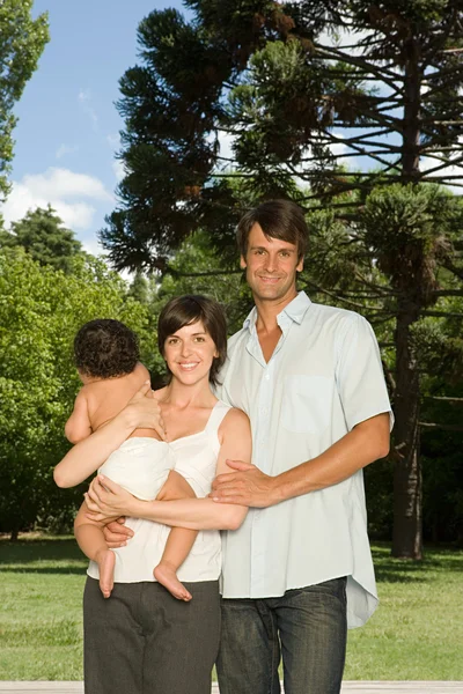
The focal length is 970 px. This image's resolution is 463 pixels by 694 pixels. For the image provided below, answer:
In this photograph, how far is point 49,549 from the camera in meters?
20.2

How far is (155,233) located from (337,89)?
323 centimetres

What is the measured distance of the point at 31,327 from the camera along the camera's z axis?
20.9m

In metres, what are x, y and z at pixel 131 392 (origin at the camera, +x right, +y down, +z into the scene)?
(-0.25, 0.12, 2.45)

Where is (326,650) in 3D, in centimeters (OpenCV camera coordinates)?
(22, 71, 228)

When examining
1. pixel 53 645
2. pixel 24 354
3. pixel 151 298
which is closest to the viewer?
pixel 53 645

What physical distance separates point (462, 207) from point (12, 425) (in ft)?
33.7

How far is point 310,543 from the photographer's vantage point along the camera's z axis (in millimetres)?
2334

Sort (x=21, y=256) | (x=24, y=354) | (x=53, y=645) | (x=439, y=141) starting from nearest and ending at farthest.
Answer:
(x=53, y=645) < (x=439, y=141) < (x=24, y=354) < (x=21, y=256)

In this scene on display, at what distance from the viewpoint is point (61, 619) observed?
9.08 metres

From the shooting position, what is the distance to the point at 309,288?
14023 mm

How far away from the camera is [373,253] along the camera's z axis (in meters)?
11.6

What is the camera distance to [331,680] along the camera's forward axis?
2305 millimetres

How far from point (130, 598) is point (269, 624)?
15.9 inches

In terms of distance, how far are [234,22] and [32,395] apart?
10053 millimetres

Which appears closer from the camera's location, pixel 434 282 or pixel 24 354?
pixel 434 282

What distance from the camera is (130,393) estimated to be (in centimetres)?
245

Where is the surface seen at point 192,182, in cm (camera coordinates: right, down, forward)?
(-54, -228, 1345)

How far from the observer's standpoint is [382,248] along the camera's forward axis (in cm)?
1108

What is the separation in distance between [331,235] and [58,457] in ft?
32.9

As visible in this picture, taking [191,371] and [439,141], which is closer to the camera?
[191,371]

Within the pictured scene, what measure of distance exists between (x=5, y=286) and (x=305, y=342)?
19714mm
